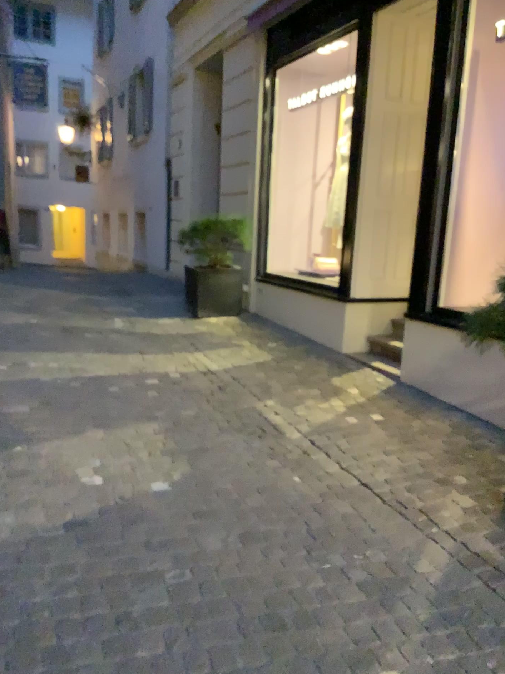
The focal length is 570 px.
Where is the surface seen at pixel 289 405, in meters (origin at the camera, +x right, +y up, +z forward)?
(0.27, -0.50, 4.22)

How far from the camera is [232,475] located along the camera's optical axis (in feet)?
9.91

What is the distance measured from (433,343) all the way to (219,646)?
317 cm

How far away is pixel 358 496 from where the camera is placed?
9.69ft

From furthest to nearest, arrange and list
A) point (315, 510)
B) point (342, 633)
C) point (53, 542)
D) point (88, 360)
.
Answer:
point (88, 360)
point (315, 510)
point (53, 542)
point (342, 633)

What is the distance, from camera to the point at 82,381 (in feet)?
13.9

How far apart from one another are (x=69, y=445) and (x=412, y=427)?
2217 mm

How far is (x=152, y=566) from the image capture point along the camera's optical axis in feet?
7.08

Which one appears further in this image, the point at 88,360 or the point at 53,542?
the point at 88,360

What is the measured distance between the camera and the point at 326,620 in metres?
2.01

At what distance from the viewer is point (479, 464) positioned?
11.1 ft

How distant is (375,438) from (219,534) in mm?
1581

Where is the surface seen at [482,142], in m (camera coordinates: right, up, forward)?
(1.78, 1.51, 4.44)

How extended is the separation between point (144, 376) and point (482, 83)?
11.5ft

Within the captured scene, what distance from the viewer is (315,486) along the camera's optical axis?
302cm

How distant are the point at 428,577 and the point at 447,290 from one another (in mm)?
2916

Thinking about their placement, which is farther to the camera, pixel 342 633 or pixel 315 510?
pixel 315 510

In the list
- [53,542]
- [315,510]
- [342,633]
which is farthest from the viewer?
[315,510]

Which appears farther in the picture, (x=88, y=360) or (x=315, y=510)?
(x=88, y=360)

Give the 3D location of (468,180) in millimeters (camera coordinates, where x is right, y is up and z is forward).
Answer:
(1733, 1254, 4579)

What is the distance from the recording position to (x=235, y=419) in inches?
152

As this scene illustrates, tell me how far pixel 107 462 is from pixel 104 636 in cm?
124

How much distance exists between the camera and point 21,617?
1824 mm
